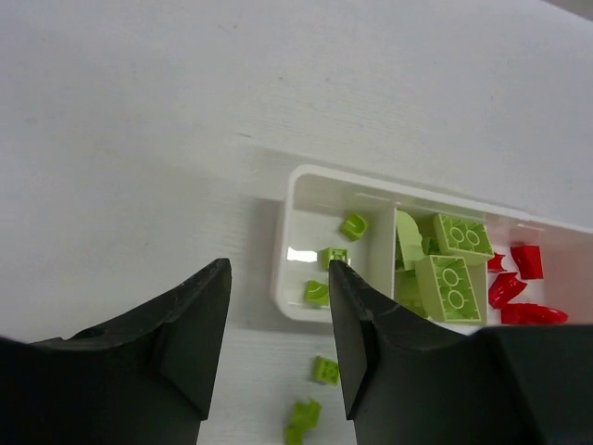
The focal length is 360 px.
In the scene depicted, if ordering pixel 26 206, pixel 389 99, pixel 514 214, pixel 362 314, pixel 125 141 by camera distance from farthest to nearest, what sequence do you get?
pixel 389 99
pixel 514 214
pixel 125 141
pixel 26 206
pixel 362 314

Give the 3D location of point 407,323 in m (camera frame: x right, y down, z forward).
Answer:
(0.024, 0.022, 0.082)

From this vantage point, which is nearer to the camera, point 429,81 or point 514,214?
point 514,214

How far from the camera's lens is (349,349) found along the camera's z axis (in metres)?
0.099

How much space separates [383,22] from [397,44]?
0.087 feet

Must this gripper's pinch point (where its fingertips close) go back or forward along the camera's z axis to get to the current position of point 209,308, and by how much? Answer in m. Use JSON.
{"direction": "back", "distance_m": 0.036}

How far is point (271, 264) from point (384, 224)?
0.093 m

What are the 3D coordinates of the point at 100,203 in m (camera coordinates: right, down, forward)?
(-0.139, -0.017, 0.251)

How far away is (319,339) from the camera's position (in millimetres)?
279

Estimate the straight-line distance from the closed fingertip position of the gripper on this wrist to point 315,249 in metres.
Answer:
0.141

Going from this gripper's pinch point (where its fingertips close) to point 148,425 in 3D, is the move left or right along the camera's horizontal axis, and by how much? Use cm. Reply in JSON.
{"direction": "left", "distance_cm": 2.4}

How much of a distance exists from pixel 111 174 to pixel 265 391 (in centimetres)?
19.1

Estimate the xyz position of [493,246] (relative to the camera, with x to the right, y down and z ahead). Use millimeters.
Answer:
(188, 18, 348)

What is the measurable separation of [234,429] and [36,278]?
165mm

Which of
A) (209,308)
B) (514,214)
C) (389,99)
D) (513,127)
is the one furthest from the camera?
(513,127)

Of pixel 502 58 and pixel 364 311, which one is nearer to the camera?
pixel 364 311

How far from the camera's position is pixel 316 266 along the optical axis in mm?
287

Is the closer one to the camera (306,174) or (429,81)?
(306,174)

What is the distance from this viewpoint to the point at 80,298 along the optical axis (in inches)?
9.30

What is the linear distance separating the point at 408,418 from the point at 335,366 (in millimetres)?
223

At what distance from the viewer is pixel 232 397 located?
25.2 centimetres

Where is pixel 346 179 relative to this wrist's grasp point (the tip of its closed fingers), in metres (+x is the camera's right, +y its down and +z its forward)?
(0.038, -0.049, 0.097)

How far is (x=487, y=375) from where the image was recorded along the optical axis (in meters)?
0.036

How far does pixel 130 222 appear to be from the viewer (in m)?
0.255

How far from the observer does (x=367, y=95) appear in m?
0.341

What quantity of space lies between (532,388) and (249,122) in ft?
0.959

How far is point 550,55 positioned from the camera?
0.439 metres
